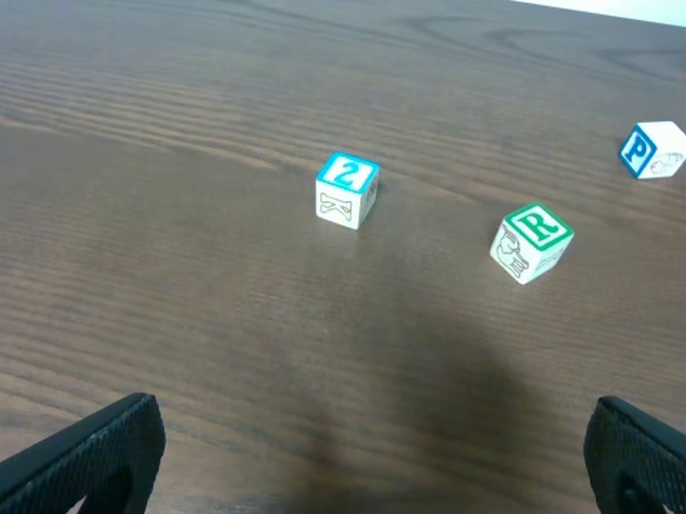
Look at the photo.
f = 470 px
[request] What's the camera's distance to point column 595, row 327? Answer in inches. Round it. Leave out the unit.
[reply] 10
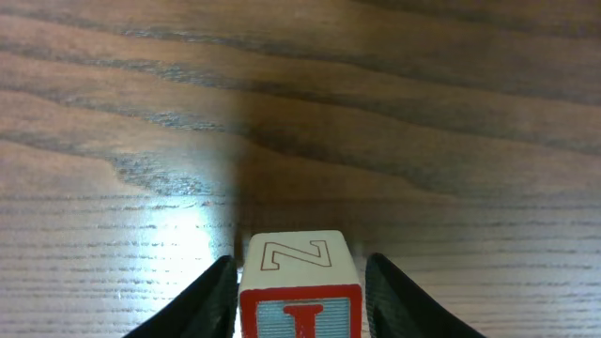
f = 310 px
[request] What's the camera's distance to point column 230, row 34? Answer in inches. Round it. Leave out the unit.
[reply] 3
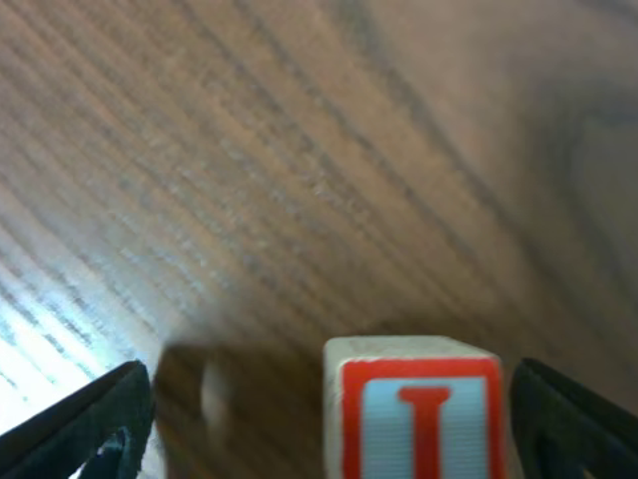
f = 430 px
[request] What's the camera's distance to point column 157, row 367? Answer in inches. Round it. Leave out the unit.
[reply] 4
